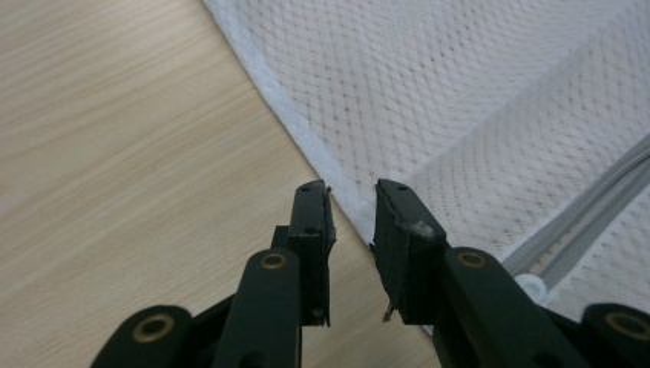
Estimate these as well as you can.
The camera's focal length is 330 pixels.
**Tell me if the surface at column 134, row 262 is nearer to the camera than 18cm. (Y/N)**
Y

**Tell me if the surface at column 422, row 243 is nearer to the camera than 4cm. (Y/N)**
N

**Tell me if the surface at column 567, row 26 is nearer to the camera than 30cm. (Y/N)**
Y

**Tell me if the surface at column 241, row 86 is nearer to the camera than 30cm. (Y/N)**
Y

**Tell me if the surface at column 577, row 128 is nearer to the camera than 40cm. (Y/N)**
Y

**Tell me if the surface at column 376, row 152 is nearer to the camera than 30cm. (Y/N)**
Y

